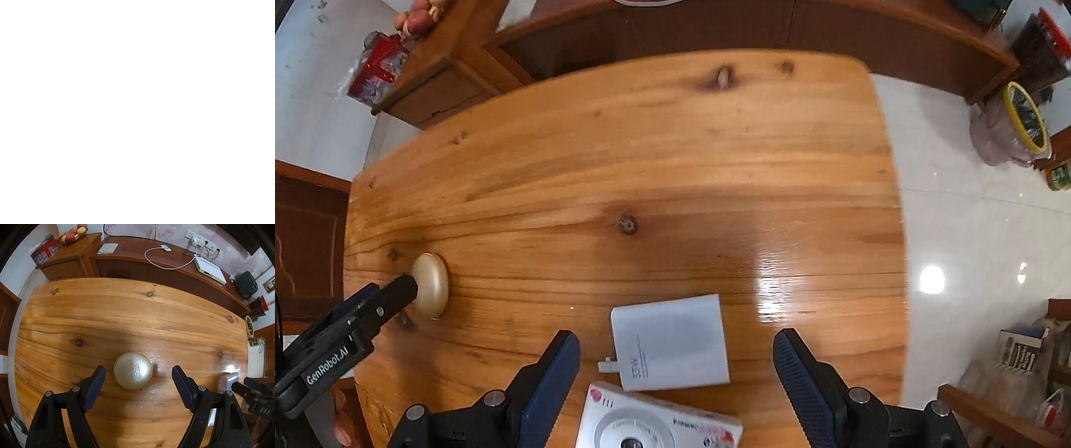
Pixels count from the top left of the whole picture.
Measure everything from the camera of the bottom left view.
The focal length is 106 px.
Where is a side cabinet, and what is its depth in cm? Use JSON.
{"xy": [69, 262], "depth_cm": 43.0}
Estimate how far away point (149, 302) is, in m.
0.17
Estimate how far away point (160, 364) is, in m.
0.15
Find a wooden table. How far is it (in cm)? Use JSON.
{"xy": [120, 313], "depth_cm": 15.7}
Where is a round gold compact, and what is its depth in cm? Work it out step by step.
Pixel: (132, 370)
Endpoints: (117, 383), (147, 358)
Apparent size = sqrt((147 - 117)**2 + (383 - 358)**2) = 39 px
Actual size ~ 5.1 cm
Depth = focal length * actual size / apparent size = 106 * 5.1 / 39 = 13.9 cm
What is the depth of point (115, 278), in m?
0.17
